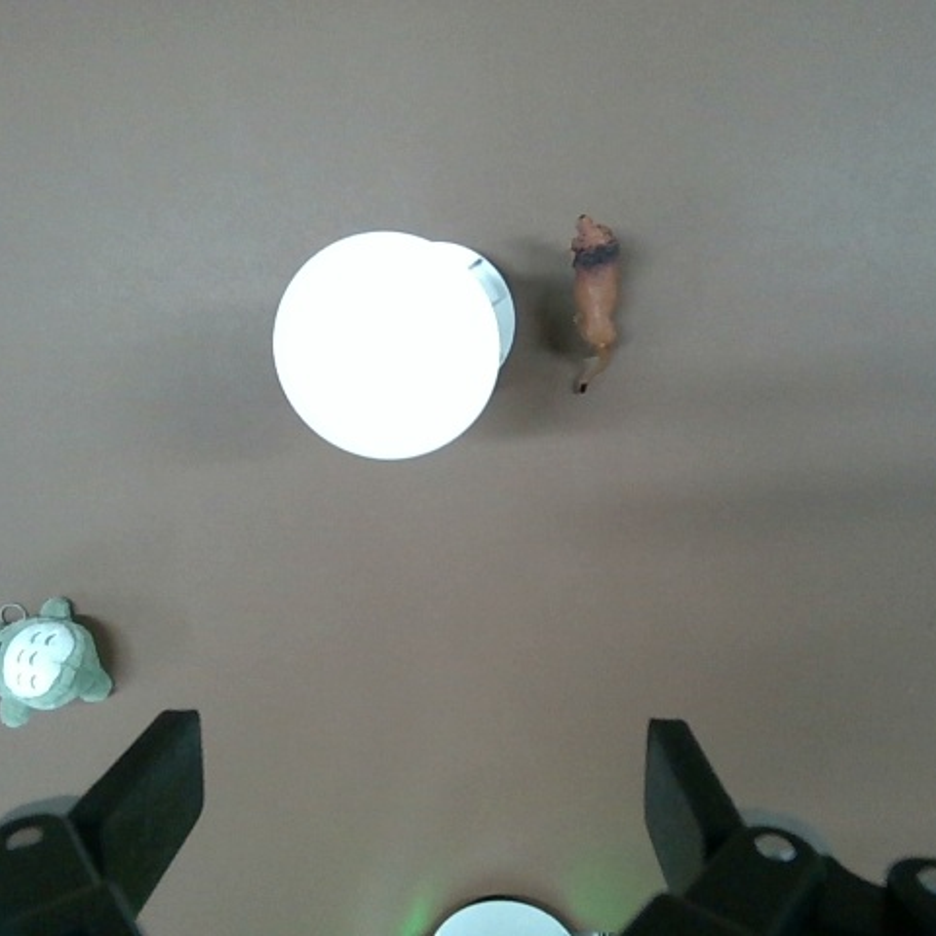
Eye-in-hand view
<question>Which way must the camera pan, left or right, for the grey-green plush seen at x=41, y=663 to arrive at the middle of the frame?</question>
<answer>left</answer>
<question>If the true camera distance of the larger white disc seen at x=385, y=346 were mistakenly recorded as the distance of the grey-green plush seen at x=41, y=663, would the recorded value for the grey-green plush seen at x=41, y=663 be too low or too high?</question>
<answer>too low</answer>
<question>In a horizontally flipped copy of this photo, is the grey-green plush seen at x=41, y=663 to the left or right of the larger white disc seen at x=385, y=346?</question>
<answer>right</answer>
